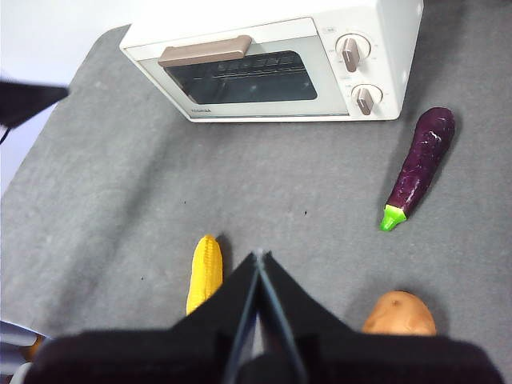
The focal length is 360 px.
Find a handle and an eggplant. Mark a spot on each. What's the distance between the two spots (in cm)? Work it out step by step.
Handle: at (232, 48), depth ≈ 41.4 cm
Eggplant: at (434, 131), depth ≈ 42.6 cm
Difference in the image plane ≈ 25.5 cm
Depth difference = 42.6 − 41.4 = 1.2 cm
Straight-line distance = √(difference in the image plane² + depth difference²) = √(25.5² + 1.2²) = 25.5 cm
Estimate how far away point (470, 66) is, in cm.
49.5
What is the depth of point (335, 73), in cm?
42.8
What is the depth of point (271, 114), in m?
0.557
